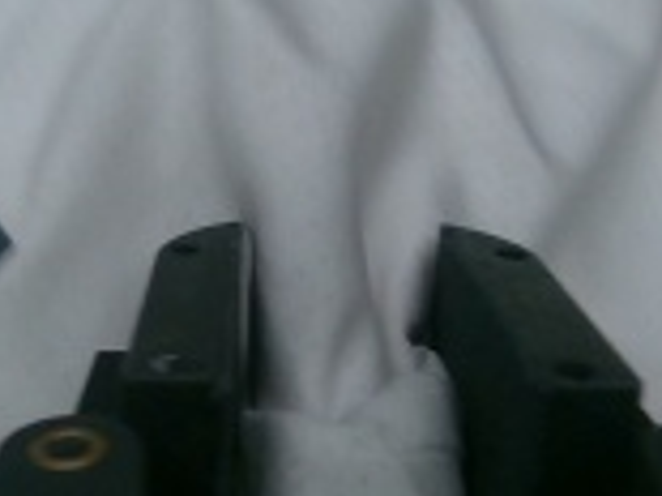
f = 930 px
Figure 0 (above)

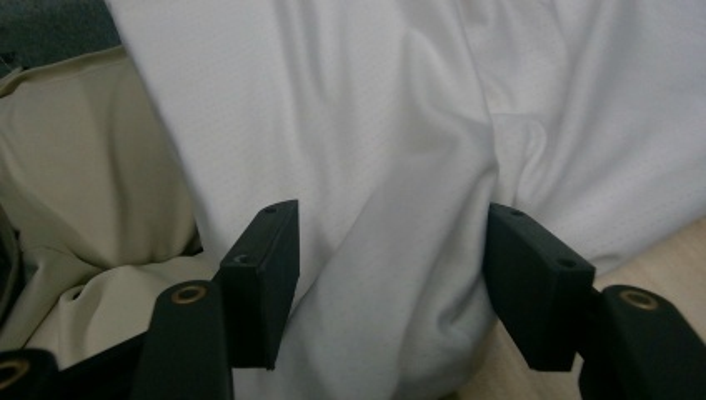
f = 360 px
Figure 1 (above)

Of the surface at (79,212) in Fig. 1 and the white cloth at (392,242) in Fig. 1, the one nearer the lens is the white cloth at (392,242) in Fig. 1.
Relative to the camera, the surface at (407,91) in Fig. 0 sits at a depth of 14 cm.
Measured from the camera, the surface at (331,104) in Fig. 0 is 13 cm away.
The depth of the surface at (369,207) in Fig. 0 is 12 cm.
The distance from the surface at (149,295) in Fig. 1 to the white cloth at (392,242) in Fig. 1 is 23 cm.
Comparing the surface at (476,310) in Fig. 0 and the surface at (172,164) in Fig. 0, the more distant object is the surface at (172,164) in Fig. 0.
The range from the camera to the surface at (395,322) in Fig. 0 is 11 cm.
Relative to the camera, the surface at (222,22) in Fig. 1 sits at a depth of 15 cm.
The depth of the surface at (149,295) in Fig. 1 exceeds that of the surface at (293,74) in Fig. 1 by 11 cm.
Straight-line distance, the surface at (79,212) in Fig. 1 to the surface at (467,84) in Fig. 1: 30 cm.
